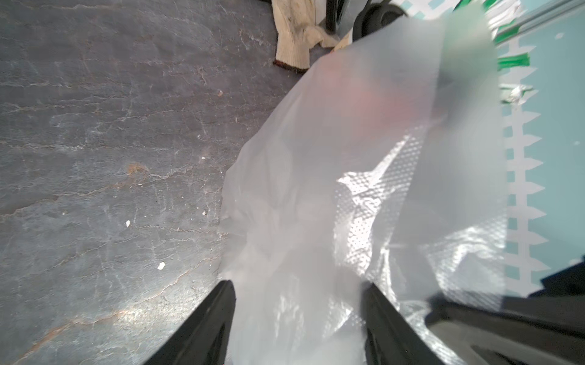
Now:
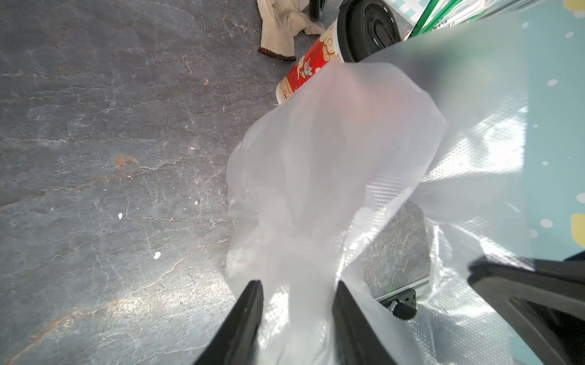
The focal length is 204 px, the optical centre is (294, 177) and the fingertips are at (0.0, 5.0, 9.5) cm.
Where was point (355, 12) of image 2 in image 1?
[371, 22]
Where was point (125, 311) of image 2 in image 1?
[125, 322]
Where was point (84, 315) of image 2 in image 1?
[84, 324]
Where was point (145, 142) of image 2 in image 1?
[157, 150]
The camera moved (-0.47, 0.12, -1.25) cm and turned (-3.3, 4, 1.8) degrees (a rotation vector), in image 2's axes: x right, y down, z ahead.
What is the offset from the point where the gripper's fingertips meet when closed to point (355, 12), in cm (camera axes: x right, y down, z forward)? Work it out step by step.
Same point in image 1: (371, 22)
Lens distortion: small
Corrected for the turn = (371, 22) rotated by (3.3, -4, -1.8) degrees = (353, 4)
Disparity in y = 4 - 12 = -8 px, too small to triangulate
Depth ≈ 20.0 cm
Right of the camera ≈ 6.0 cm
Down from the camera ≈ -15.2 cm
From the fingertips = (right, down, depth) - fingertips = (6.0, -15.2, 20.0) - (0.0, 5.0, 9.5) = (6.0, -20.2, 10.5) cm
Would closing now pinch that exact spot? no
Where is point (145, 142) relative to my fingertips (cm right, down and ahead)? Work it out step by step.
Same point in image 1: (157, 150)
Lens distortion: small
Corrected for the turn = (157, 150) rotated by (3.3, -4, -1.8) degrees = (133, 141)
Disparity in x = 133 - 145 = -12 px
Pixels from centre = 133 - 294 = -161 px
Depth = (focal length · move right - pixels from centre · move ahead) / disparity = (204 · (-0.47) - (-161) · (-1.25)) / (-12) = (-95.88 - 201.25) / (-12) = -297.13 / (-12) = 24.8 cm
Right of the camera ≈ -18.1 cm
Down from the camera ≈ -4.0 cm
From the fingertips = (right, down, depth) - fingertips = (-18.1, -4.0, 24.8) - (0.0, 5.0, 9.5) = (-18.1, -9.0, 15.3) cm
Would closing now pinch that exact spot? no
